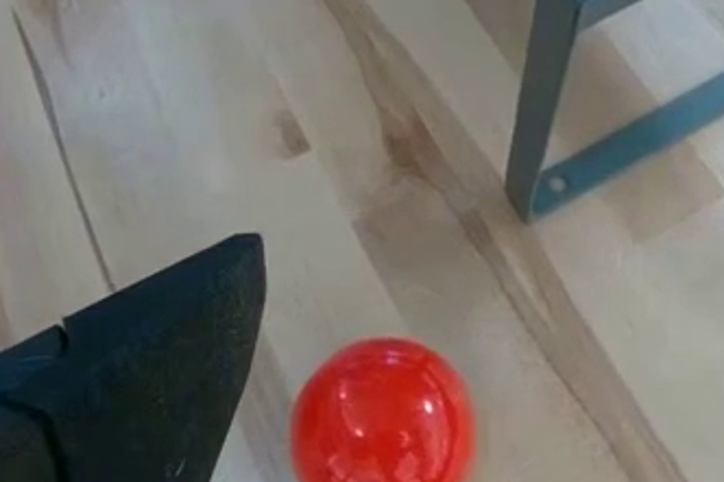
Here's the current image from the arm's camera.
Depth-wise, along the approach, the red ball lies in front of the fingers by 2.3 inches.
The left-right offset of the red ball with respect to the end effector is 1.2 inches left.
